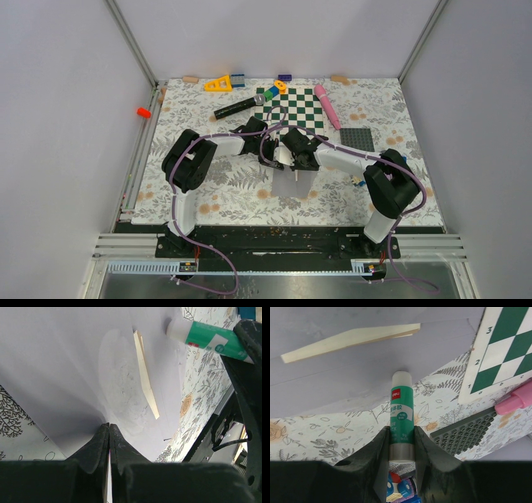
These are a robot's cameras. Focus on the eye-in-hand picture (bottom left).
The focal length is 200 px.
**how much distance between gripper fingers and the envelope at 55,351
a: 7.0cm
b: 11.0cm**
a: 7.0cm

